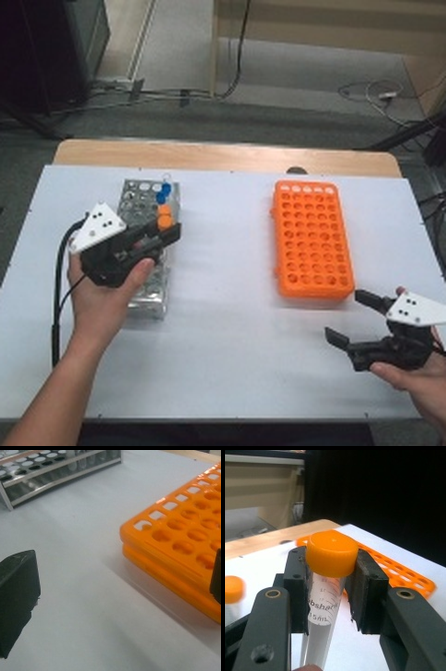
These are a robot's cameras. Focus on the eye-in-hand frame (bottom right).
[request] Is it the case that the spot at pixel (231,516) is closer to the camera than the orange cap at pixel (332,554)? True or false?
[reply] False
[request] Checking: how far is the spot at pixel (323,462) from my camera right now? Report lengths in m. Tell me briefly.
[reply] In camera coordinates, the spot at pixel (323,462) has a depth of 1.37 meters.
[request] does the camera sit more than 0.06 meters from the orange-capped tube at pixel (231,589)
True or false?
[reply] True
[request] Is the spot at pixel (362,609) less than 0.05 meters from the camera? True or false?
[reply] False
